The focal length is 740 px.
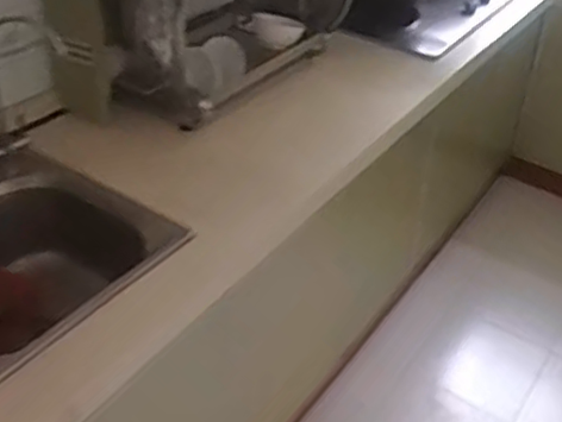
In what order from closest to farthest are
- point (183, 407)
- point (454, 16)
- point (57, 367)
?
point (57, 367), point (183, 407), point (454, 16)

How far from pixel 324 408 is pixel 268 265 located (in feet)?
2.151

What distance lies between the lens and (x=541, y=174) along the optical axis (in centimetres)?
254.0

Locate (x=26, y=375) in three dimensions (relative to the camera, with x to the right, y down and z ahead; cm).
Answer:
(-32.1, 20.7, 98.7)

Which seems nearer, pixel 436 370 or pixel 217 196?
pixel 217 196

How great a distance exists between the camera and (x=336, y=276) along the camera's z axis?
146.5 centimetres

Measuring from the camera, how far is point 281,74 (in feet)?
4.986

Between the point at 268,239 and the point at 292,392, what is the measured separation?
438 millimetres

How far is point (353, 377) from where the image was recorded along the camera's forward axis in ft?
6.244

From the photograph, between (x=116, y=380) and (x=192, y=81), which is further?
(x=192, y=81)

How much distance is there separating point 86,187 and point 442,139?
980mm

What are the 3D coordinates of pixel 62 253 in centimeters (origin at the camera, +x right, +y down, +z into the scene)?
(-37.9, 7.3, 133.9)

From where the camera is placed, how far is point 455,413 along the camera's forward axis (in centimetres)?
182.5

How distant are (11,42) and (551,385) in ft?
4.663

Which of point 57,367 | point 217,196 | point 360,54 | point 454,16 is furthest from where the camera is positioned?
point 454,16

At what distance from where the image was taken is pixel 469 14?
6.286 feet

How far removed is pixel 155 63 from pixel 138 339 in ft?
1.806

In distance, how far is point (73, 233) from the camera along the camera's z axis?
1.334 metres

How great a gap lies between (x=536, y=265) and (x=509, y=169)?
37.5 cm

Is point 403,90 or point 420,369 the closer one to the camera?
point 403,90

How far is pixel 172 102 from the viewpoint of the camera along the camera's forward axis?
1403 millimetres

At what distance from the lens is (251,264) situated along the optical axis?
3.811ft

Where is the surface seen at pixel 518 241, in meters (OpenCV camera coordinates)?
(0.853, 0.112, 2.630)
